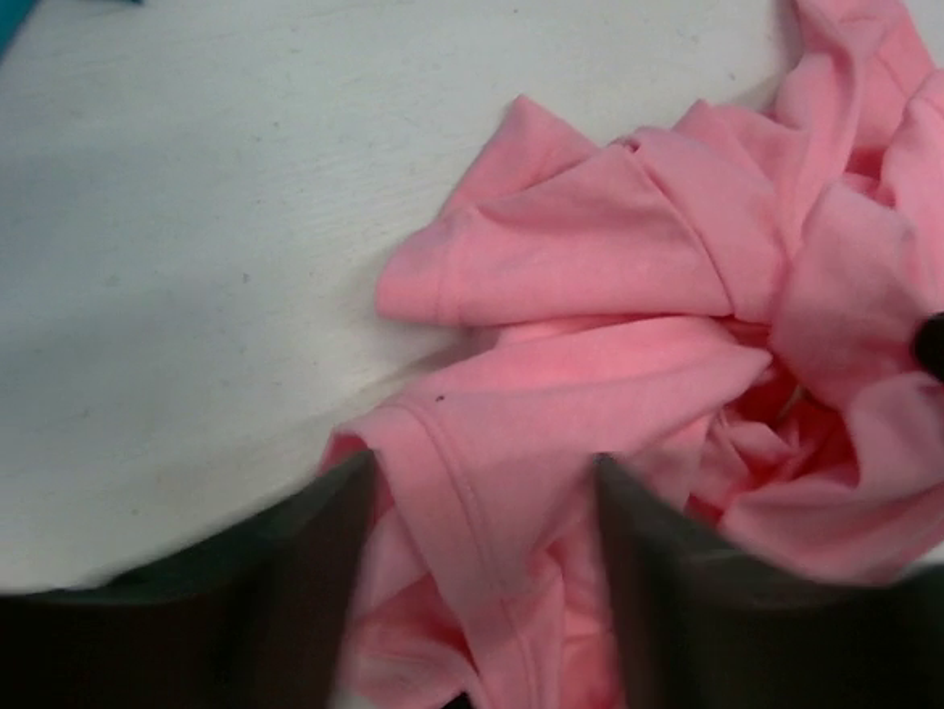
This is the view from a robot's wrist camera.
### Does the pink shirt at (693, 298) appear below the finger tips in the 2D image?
No.

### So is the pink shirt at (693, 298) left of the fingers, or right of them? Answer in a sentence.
Relative to the gripper, the pink shirt at (693, 298) is on the right.

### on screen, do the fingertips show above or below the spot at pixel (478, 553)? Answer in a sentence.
The fingertips appear above the spot at pixel (478, 553) in the picture.

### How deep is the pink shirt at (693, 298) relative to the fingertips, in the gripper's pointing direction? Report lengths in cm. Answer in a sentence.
The gripper's remaining advance to be level with the pink shirt at (693, 298) is 5.0 centimeters.

